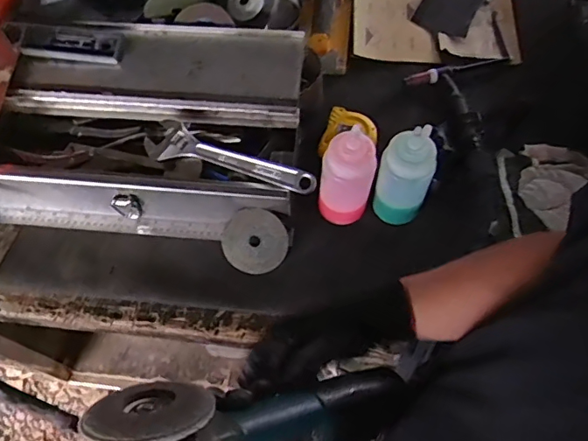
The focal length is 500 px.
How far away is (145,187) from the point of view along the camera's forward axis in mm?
659

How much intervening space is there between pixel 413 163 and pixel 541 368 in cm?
33.8

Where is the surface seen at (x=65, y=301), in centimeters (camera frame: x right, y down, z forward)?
(-31.3, 11.1, 68.9)

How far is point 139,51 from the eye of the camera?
73.9 cm

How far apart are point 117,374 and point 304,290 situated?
881mm

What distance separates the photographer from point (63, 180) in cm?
66.5

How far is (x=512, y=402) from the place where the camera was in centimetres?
31.7

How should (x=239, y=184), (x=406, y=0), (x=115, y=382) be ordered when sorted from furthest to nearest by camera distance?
(x=115, y=382) → (x=406, y=0) → (x=239, y=184)

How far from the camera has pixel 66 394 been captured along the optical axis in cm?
143.6

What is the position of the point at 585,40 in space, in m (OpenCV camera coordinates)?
(0.482, -0.297, 0.831)

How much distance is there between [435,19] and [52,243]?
2.408 ft

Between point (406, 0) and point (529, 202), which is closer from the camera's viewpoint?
point (529, 202)

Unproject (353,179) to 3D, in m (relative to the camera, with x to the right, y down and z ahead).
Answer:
(0.073, -0.050, 0.624)

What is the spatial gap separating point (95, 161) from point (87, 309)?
20.3cm

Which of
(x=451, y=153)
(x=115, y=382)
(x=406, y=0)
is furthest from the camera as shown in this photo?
(x=115, y=382)

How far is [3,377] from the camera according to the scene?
4.781ft

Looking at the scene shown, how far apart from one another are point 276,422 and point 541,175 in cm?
54.6

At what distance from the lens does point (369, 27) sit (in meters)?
0.894

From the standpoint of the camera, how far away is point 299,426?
1.383ft

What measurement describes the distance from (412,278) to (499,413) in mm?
188

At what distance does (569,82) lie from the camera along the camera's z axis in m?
0.803

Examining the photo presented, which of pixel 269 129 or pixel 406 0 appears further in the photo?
pixel 406 0

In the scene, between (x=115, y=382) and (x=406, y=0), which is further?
(x=115, y=382)
